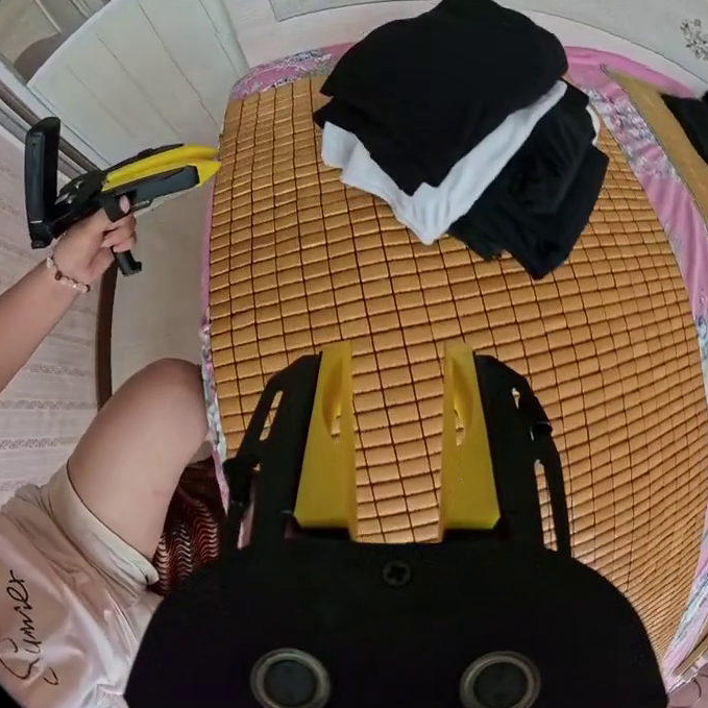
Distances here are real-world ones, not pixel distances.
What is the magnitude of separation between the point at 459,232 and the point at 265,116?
0.609m

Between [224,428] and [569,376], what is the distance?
628mm

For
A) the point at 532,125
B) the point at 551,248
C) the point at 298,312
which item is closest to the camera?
the point at 532,125

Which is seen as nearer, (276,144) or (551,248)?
(551,248)

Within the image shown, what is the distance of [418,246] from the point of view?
48.1cm

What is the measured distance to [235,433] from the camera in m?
0.505

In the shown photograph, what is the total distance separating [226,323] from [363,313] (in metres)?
0.264

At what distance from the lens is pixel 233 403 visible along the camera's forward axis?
51.2 centimetres

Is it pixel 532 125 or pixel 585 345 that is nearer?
pixel 532 125

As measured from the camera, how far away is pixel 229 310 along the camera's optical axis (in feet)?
1.752

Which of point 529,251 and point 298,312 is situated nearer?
point 529,251

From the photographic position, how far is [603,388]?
0.400 meters

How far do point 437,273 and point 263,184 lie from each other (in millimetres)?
424

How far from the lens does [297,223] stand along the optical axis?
20.86 inches

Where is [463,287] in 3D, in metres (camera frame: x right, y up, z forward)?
(0.184, 0.113, 0.460)

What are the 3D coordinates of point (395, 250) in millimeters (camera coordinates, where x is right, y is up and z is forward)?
(70, 181, 487)

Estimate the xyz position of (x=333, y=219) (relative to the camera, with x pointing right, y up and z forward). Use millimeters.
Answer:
(-45, 252, 517)

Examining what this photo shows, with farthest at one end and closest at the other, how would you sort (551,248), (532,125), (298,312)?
1. (298,312)
2. (551,248)
3. (532,125)

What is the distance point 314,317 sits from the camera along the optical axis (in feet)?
1.642

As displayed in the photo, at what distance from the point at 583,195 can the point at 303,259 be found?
487 mm

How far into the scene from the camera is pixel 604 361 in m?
0.404

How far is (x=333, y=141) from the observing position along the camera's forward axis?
0.411 m

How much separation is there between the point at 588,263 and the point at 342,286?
477 mm
